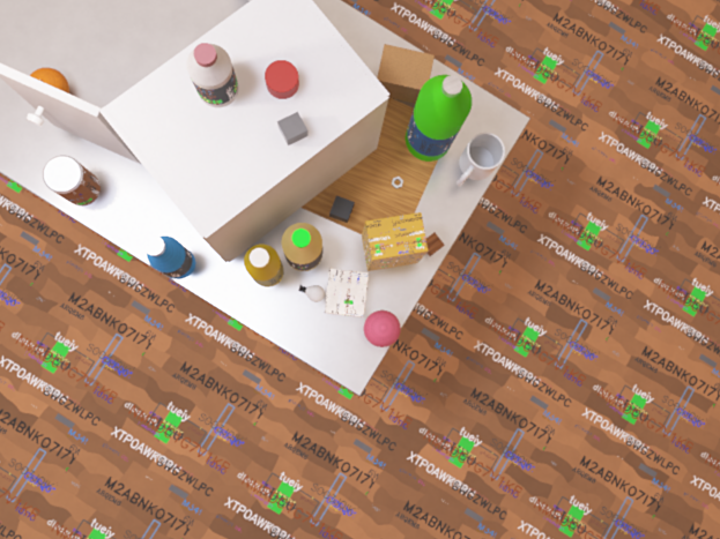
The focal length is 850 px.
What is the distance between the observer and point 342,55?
130.2 cm

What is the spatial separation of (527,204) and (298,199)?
3.517 ft

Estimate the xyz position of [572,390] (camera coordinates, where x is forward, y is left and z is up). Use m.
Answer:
(2.340, -0.588, -0.336)

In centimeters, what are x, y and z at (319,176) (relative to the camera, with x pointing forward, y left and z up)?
(144.8, 6.9, 15.9)

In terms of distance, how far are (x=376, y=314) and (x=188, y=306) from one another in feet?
3.122

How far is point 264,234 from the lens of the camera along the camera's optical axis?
5.124 feet

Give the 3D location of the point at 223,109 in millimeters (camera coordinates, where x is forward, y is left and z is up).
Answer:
(1285, 204, 241)

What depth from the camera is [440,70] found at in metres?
1.622

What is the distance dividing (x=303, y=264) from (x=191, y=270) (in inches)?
8.57

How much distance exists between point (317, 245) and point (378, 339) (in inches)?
8.14

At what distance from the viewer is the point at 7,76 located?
50.37 inches

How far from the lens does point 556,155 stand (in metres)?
2.415

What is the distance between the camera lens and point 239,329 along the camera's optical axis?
7.621ft

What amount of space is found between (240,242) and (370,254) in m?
0.228

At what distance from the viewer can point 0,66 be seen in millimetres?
1278

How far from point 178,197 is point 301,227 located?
235 millimetres

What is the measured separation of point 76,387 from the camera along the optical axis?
2289 millimetres

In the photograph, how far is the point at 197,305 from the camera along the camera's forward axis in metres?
2.326
